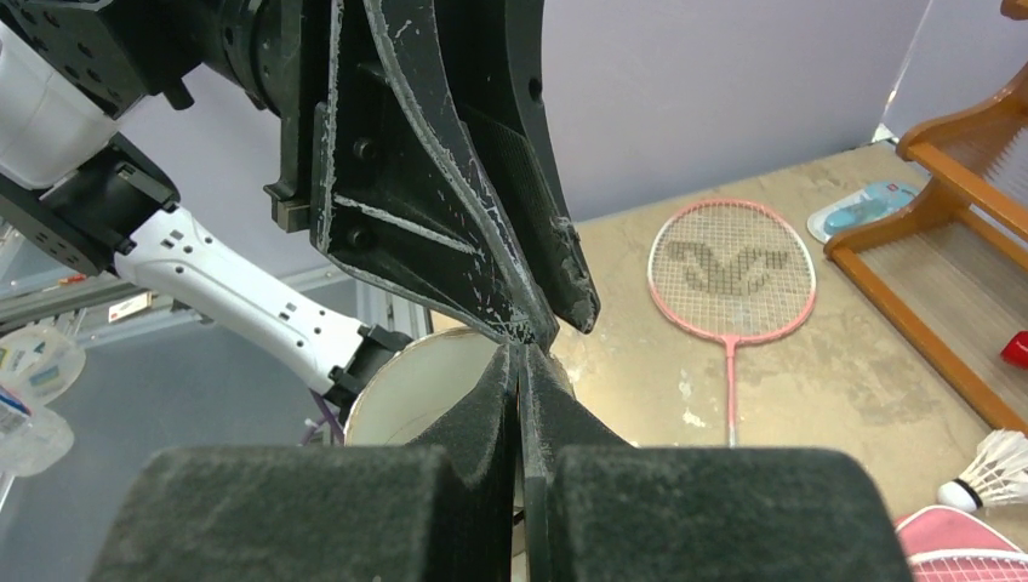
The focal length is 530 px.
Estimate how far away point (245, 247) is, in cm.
71.5
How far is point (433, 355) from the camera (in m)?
0.170
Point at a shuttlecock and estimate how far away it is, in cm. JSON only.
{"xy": [991, 485], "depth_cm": 43.8}
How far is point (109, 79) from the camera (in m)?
0.220
